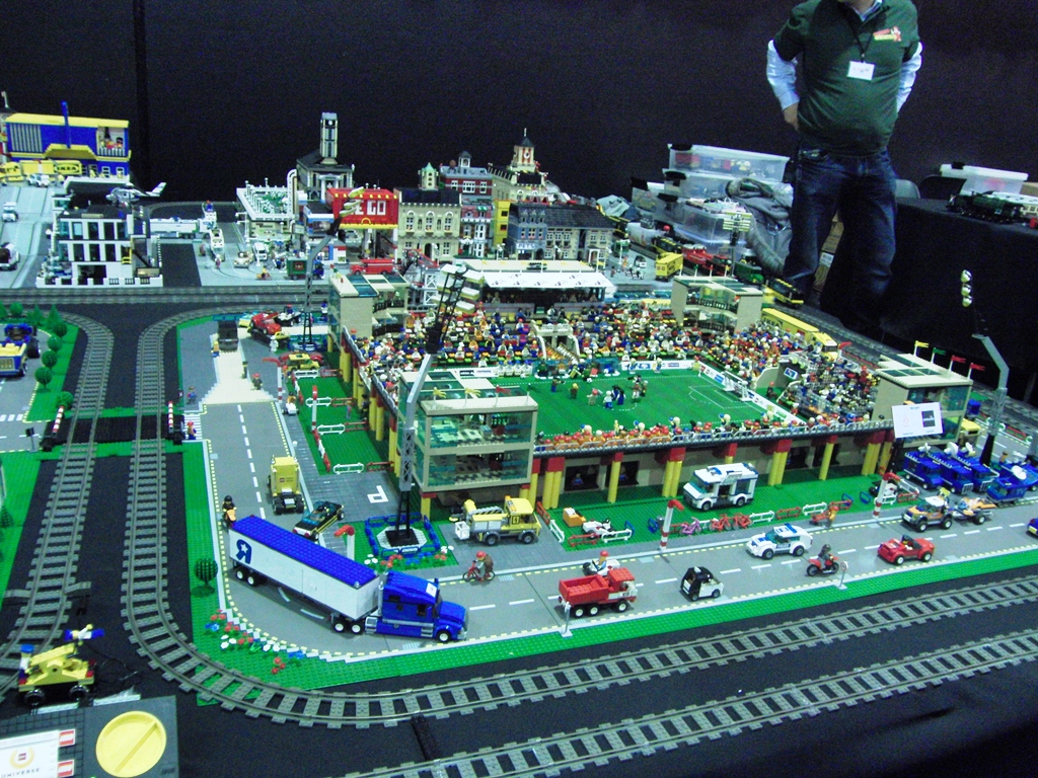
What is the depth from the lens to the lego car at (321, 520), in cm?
152.7
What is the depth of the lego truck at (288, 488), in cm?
160.6
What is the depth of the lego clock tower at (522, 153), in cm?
415.0
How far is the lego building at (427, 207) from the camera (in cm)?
370.4
